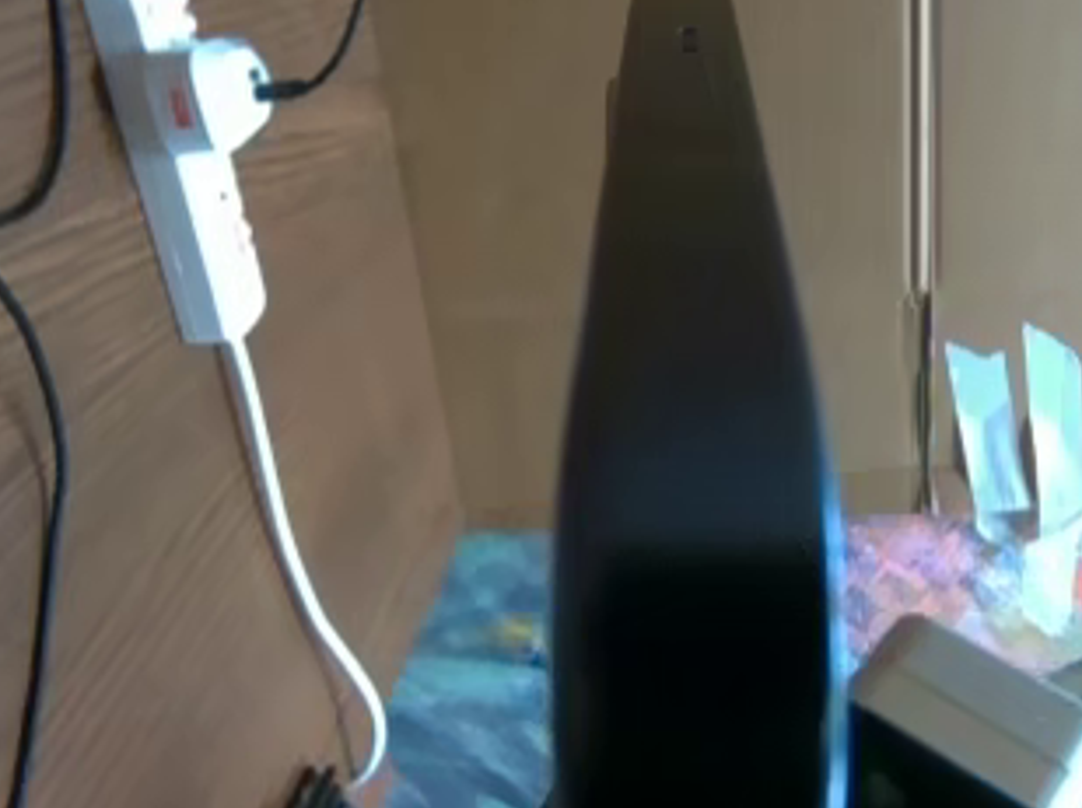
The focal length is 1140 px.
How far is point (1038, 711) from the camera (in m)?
0.184
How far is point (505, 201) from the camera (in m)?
0.968
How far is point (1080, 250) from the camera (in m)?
0.964
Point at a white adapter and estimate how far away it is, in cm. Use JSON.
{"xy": [183, 82], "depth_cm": 52.0}
